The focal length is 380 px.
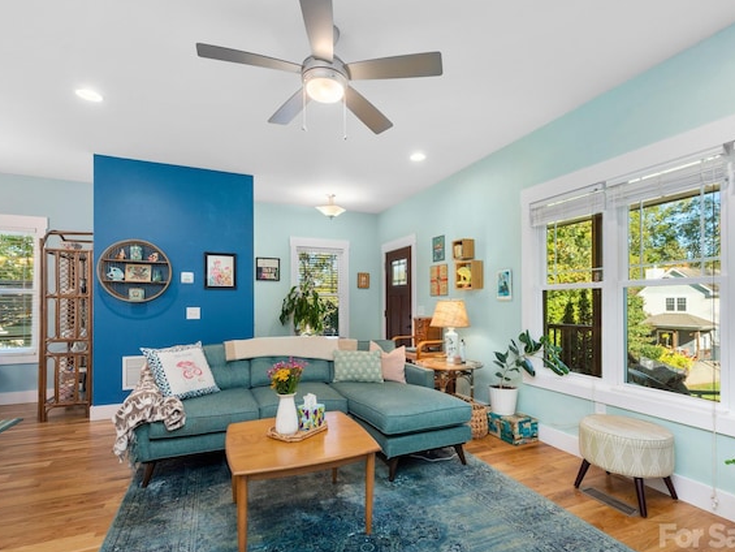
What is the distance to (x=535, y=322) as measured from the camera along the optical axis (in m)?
3.43

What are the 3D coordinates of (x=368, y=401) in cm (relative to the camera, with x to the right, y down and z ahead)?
(1, 97, 292)

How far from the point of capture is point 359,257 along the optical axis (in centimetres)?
643

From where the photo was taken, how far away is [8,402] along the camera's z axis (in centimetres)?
469

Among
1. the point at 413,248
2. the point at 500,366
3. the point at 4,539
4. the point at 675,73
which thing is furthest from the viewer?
the point at 413,248

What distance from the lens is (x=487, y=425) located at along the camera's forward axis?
347 cm

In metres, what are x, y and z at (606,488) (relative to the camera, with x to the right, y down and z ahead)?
(1.58, 1.40, 2.44)

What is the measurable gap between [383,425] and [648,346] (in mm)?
1969

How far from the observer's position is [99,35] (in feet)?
7.52

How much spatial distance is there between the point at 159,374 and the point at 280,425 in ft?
4.38

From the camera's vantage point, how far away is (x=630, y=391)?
2658 millimetres

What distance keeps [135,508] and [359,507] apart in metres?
1.34

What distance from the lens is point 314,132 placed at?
351cm

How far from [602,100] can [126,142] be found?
4.16 meters

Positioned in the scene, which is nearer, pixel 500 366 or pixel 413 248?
pixel 500 366

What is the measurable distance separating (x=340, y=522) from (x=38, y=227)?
5.14 meters

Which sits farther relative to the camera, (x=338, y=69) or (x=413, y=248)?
(x=413, y=248)

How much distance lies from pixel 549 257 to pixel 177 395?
131 inches

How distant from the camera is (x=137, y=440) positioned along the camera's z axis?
2.59 meters

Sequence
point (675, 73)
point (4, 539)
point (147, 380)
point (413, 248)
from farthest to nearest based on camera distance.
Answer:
point (413, 248)
point (147, 380)
point (675, 73)
point (4, 539)

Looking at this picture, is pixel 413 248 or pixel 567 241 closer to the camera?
pixel 567 241

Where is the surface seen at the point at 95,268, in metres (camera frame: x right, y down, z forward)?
(-2.82, -0.07, 4.07)

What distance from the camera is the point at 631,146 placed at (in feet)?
8.68
